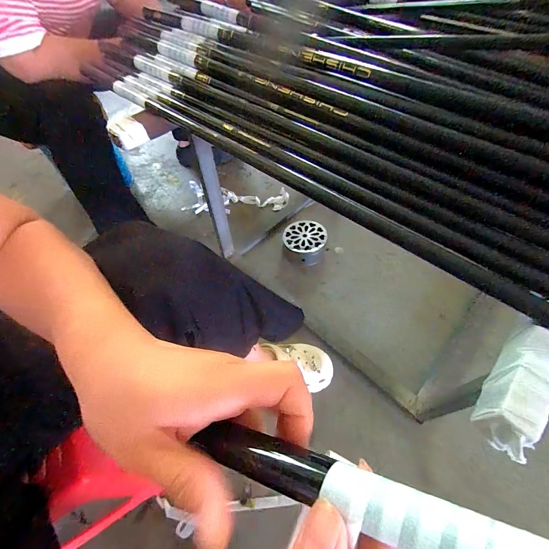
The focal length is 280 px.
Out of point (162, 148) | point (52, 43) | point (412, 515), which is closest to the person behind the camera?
point (412, 515)

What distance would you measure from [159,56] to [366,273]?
691 mm

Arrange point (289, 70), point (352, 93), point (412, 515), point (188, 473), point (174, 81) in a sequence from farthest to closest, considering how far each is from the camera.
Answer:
point (174, 81)
point (289, 70)
point (352, 93)
point (188, 473)
point (412, 515)

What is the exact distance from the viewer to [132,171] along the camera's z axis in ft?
3.693

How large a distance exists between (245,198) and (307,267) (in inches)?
14.04

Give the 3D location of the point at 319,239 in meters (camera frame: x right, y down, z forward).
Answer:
(0.136, -0.105, 0.849)

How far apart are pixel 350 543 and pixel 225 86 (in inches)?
18.23

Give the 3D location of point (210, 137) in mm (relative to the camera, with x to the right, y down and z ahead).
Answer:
(-79, -169, 349)

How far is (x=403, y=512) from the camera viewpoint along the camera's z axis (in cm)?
10.3

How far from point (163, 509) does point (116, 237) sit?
548 millimetres

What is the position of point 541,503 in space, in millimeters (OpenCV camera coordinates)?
(549, 471, 580)

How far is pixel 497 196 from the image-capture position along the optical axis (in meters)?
0.256

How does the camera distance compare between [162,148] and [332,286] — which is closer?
[332,286]

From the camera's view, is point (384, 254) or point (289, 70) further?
point (384, 254)

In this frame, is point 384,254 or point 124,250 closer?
point 124,250

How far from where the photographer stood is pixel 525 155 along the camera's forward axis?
248 mm

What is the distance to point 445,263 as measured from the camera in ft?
0.777

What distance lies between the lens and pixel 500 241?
0.240 metres

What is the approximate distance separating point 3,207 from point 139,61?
330mm

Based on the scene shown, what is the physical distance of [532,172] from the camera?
0.246 m

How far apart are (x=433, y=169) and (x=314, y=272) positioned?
602 millimetres

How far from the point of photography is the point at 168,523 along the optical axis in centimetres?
55.1

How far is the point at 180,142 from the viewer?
1126 mm
